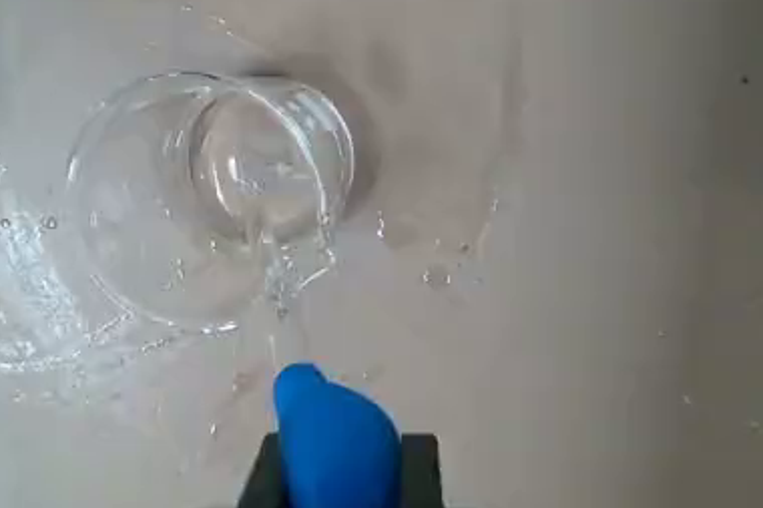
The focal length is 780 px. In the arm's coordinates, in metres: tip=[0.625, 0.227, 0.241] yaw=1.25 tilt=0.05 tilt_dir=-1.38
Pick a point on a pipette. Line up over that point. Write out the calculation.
Pipette: at (336, 476)
Where the gripper would land: (353, 470)
Gap right in the image ≈ -0.001 m
Gap up in the image ≈ 0.011 m
Image right, in the arm's axes = (cos(yaw), sin(yaw)) = (cos(1.25), sin(1.25)) = (0.315, 0.949)
Image up, in the arm's axes = (-sin(yaw), cos(yaw)) = (-0.949, 0.315)
Move = gap right × image right + gap up × image up = -0.001 × (0.315, 0.949) + 0.011 × (-0.949, 0.315) = (-0.011, 0.003) m
Target = tip + move = (0.625, 0.227) + (-0.011, 0.003) = (0.614, 0.230) m
Distance to move = √((-0.011)² + 0.003²) = 0.011 m
Lined up already (within 0.02 m)? 0.011 < 0.02, so yes
